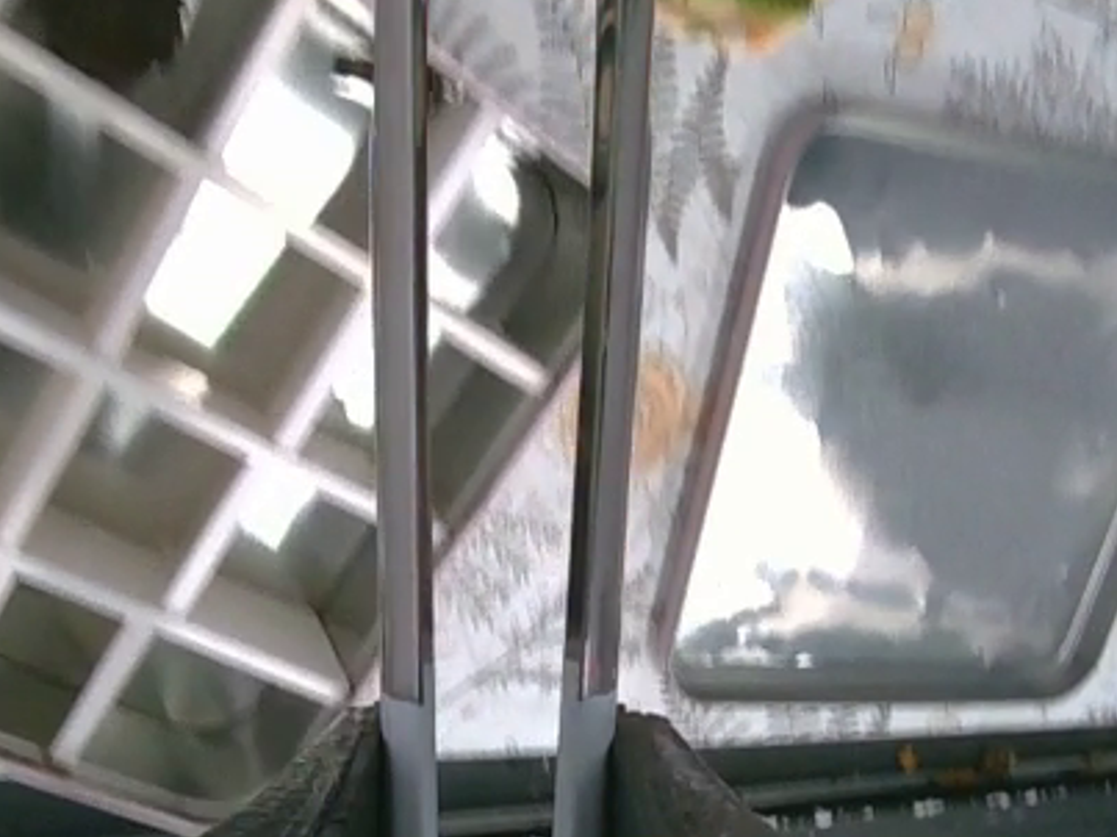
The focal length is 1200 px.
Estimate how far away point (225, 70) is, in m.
0.240
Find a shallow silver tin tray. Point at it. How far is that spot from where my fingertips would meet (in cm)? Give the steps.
Where the fingertips would meet: pixel (506, 731), depth ~ 14.9 cm
Shallow silver tin tray: pixel (988, 284), depth ~ 37.2 cm
Ahead = object depth - fingertip depth = 37.2 - 14.9 = 22.3 cm
Right of the fingertips ~ 14.7 cm
Down from the fingertips ~ -11.2 cm
Total distance = sqrt(ahead**2 + right**2 + down**2) = sqrt(22.3**2 + 14.7**2 + (-11.2)**2) = 29.0 cm
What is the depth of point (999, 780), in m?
0.490
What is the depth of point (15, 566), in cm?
25.5
